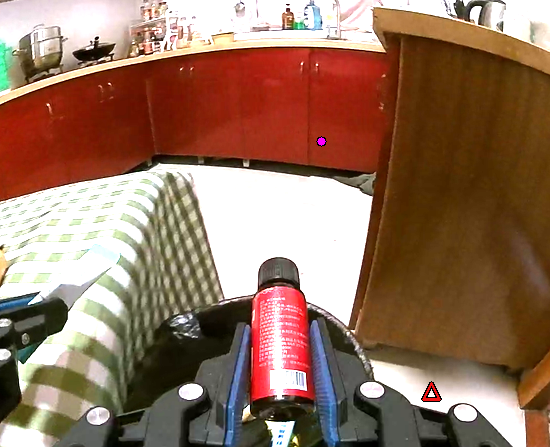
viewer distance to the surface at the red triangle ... 631 millimeters.
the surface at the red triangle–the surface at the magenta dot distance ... 1313 millimeters.
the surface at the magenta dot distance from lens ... 1611 millimeters.
